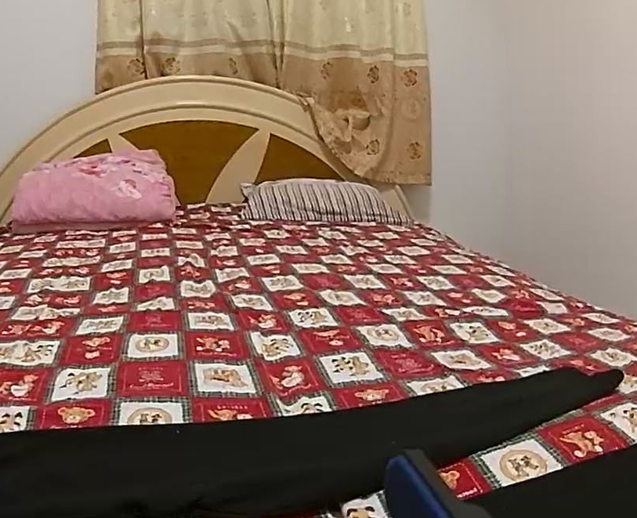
the bed at pixel x=197, y=313 vs the point at x=223, y=7 farther: The point at x=223, y=7.
the point at x=212, y=251 vs the black pants at pixel x=276, y=470 farther: The point at x=212, y=251.
the point at x=73, y=387 camera depth: 523 mm.
straight-line distance the black pants at pixel x=276, y=470 to the bed at pixel x=197, y=313: 438 mm.
the point at x=400, y=124 distance from lens: 2089 mm.
which nearer the point at x=218, y=374 or the point at x=504, y=467: The point at x=504, y=467.
